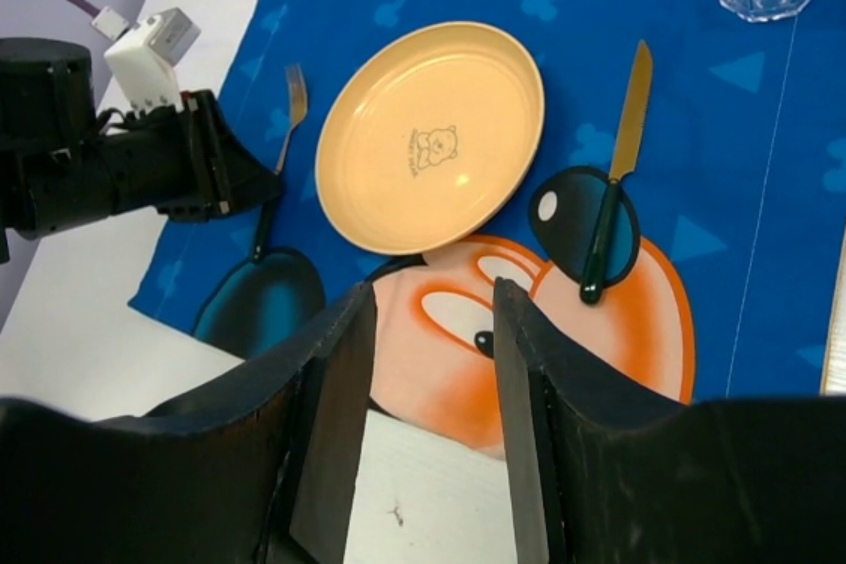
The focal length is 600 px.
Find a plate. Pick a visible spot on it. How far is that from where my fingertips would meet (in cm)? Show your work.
Where the fingertips would meet: at (433, 294), depth ≈ 14.9 cm
Plate: at (429, 138), depth ≈ 47.7 cm
Ahead = object depth - fingertip depth = 47.7 - 14.9 = 32.8 cm
Right of the fingertips ≈ -1.5 cm
Down from the fingertips ≈ -8.2 cm
Distance = √(ahead² + right² + down²) = √(32.8² + (-1.5)² + (-8.2)²) = 33.8 cm
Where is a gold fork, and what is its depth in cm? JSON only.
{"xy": [293, 74], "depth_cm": 57.9}
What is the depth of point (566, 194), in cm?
41.1
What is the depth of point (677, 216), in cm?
37.2
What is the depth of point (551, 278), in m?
0.395
